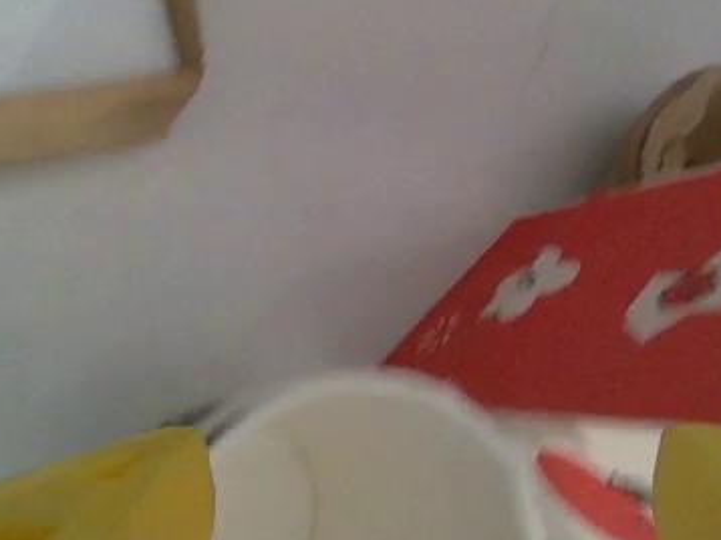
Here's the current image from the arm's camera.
### Gripper aimed at the cup seen at (375, 524), within 50 mm?
no

### Estimate depth: the cup seen at (375, 524).
226 mm

